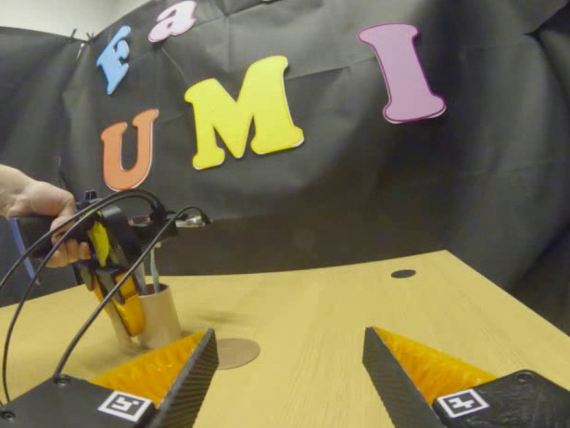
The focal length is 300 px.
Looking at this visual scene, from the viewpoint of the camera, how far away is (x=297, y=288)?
612mm

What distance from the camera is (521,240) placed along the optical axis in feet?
1.81

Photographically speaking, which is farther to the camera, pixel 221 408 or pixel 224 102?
pixel 224 102

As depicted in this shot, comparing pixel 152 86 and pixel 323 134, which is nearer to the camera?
pixel 323 134

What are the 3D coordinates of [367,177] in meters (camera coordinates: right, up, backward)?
(0.194, 0.095, -0.677)

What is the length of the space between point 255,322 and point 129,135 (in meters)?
0.91

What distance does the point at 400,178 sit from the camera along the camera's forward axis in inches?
25.66

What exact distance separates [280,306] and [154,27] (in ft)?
4.16

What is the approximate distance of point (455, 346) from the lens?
10.13 inches

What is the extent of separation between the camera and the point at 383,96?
622 mm

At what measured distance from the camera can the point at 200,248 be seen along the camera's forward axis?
876mm

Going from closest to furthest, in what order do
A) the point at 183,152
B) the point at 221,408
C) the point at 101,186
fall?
the point at 221,408 → the point at 183,152 → the point at 101,186

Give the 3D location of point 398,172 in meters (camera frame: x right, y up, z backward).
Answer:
(0.263, 0.108, -0.651)

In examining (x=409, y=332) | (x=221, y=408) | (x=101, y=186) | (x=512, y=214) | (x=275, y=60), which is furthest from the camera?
(x=101, y=186)

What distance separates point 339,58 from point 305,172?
0.35m

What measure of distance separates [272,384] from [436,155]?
2.014 ft

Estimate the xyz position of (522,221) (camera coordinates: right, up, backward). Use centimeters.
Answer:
(56.6, -2.8, -54.6)

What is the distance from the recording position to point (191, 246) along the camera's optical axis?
888 mm

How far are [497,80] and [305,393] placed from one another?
2.650 ft

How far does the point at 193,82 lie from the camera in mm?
849

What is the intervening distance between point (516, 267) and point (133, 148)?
1262 mm

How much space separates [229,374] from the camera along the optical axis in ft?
0.97
